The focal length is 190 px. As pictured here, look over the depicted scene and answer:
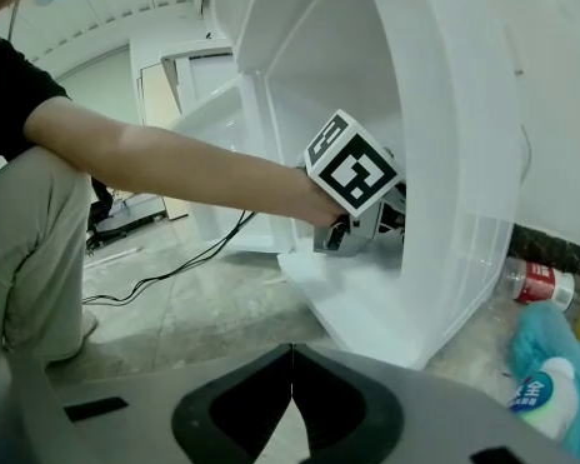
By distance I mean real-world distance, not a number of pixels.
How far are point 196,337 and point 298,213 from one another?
25.8cm

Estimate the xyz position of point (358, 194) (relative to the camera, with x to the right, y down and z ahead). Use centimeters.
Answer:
(6.3, -3.6, 17.0)

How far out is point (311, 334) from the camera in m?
0.24

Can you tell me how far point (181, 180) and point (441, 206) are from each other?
22.3 centimetres

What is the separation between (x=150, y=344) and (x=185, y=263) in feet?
1.15

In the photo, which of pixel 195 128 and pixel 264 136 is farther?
pixel 195 128

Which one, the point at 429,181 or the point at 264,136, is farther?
the point at 264,136

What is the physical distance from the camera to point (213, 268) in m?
0.49

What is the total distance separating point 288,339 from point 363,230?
0.18 m

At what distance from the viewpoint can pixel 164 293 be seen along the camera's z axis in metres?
0.41

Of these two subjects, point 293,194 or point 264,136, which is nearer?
point 293,194

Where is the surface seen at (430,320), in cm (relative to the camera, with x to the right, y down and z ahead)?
(10.8, 6.5, 11.4)

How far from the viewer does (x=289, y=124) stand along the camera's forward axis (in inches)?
11.72

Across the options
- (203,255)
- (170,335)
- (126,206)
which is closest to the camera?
(170,335)

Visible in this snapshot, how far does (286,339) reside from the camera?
0.24 m

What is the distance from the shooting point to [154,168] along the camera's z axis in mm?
171

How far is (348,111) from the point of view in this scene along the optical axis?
315 millimetres

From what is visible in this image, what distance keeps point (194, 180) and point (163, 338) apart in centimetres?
28.4

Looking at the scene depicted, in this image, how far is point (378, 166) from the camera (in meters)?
0.15

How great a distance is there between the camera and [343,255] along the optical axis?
0.843 feet

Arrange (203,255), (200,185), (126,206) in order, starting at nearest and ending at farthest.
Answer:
(200,185) → (203,255) → (126,206)

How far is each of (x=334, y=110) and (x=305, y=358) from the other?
0.37 metres

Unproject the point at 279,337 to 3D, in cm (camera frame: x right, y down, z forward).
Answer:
(-1.5, 14.9, 24.3)
